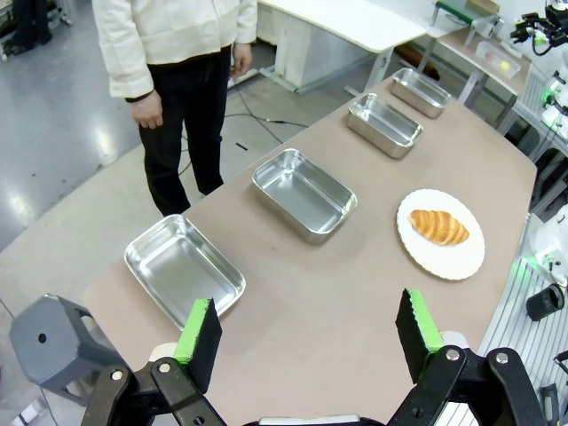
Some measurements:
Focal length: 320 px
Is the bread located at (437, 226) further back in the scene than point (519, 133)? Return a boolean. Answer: False
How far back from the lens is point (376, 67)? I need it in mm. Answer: Maybe 1405 mm.
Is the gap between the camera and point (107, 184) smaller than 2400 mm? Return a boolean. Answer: True
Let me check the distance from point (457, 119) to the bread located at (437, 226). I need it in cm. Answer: About 51.2 cm apart.
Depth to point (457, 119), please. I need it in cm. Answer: 90.6 cm or so.
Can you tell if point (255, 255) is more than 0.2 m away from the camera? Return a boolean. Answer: True
